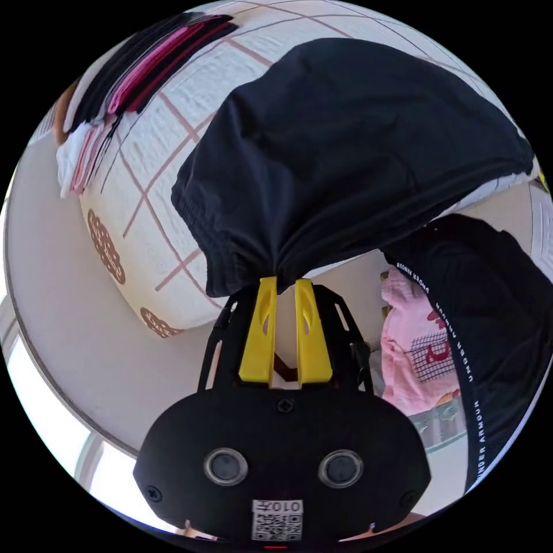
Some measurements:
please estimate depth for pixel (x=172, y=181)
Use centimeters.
28.9
